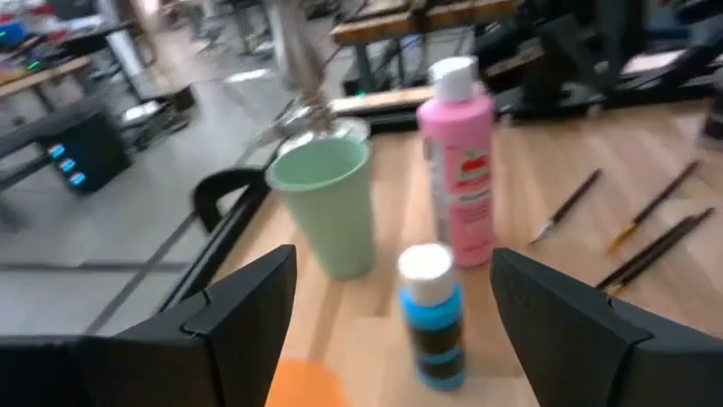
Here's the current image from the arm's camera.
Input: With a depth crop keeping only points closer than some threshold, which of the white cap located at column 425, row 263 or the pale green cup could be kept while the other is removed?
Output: the white cap
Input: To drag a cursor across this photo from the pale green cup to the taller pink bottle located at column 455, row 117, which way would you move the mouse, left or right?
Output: right
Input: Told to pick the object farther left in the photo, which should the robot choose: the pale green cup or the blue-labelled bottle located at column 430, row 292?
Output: the pale green cup
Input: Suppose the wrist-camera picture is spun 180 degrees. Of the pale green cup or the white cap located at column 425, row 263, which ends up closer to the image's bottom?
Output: the pale green cup
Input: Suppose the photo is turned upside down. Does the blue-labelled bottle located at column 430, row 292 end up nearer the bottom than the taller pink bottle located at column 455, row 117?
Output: no
